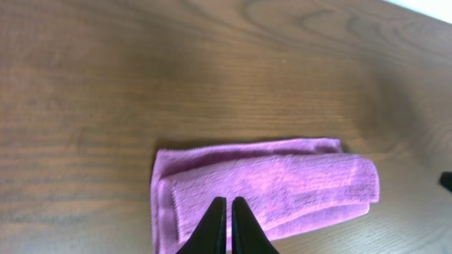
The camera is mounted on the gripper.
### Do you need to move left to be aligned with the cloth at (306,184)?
no

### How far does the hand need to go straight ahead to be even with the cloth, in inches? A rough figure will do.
Roughly 6 inches ahead of the tips.

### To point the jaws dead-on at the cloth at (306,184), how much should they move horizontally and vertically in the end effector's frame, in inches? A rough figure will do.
Shift 4 inches right and 5 inches down.

